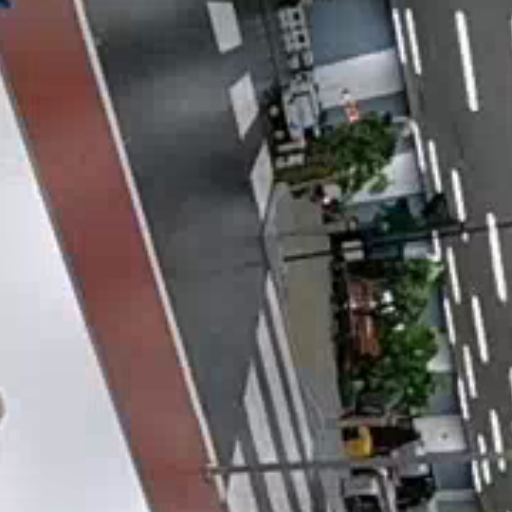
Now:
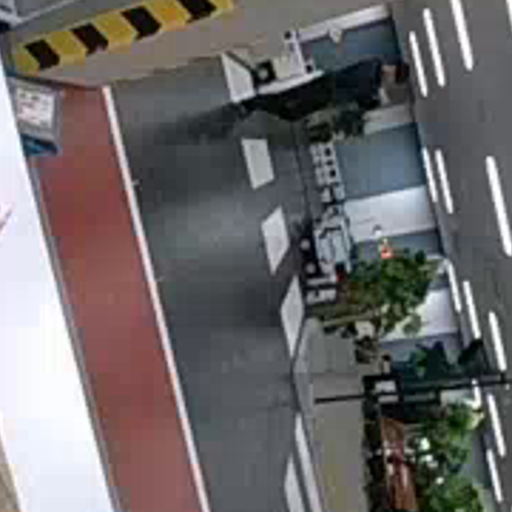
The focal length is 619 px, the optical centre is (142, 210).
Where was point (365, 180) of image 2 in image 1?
[334, 44]
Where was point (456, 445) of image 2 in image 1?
[416, 295]
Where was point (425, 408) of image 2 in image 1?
[389, 264]
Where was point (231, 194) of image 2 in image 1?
[198, 59]
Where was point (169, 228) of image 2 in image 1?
[135, 94]
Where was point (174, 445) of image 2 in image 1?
[150, 300]
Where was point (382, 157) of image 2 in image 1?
[352, 20]
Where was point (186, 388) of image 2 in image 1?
[159, 248]
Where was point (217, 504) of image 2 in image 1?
[193, 354]
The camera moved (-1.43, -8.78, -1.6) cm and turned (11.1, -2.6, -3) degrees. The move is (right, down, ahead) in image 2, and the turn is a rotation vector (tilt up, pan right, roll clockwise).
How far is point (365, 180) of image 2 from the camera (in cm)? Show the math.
Same point in image 1: (334, 44)
Lens distortion: small
Corrected for the turn = (334, 44) rotated by (-11.1, 2.6, 3) degrees = (364, 177)
Shift in y = 177 - 180 = -3 px, too small to triangulate
Depth ~ 1036.3 cm
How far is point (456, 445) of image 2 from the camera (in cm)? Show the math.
Same point in image 1: (416, 295)
Lens distortion: small
Corrected for the turn = (416, 295) rotated by (-11.1, 2.6, 3) degrees = (457, 442)
Shift in y = 442 - 445 = -3 px, too small to triangulate
Depth ~ 1057.5 cm
